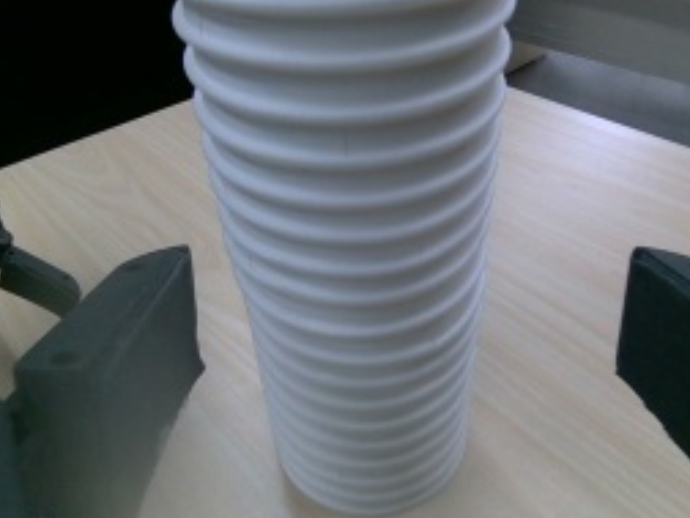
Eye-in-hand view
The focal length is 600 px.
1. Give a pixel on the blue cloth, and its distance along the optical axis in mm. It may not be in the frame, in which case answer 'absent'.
absent
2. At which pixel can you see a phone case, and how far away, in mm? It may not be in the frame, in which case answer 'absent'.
absent
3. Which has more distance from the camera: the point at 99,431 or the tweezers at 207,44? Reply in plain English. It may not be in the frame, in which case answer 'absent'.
absent
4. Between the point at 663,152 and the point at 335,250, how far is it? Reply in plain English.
distance from the point at 335,250 to the point at 663,152 is roughly 395 millimeters
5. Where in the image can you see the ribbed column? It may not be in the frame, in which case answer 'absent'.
349,228
